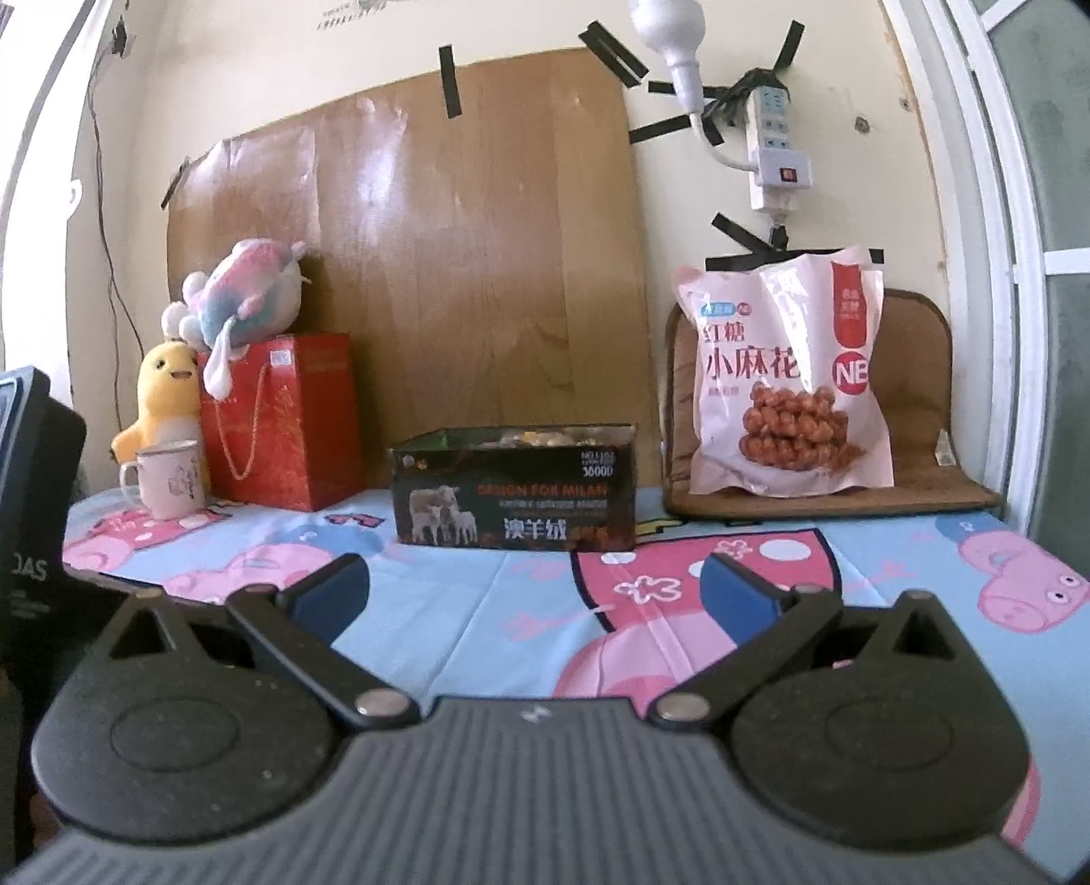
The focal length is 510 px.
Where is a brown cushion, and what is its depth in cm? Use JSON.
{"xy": [910, 367], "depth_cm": 46.5}
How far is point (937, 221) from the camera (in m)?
0.440
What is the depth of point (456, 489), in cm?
39.4
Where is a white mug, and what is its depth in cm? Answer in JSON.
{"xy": [168, 471], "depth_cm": 47.8}
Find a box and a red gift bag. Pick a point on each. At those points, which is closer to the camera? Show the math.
Box: at (475, 487), depth ≈ 38.9 cm
Red gift bag: at (281, 440), depth ≈ 51.6 cm
Depths: 38.9 < 51.6
Closer: box
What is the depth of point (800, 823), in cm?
3.3
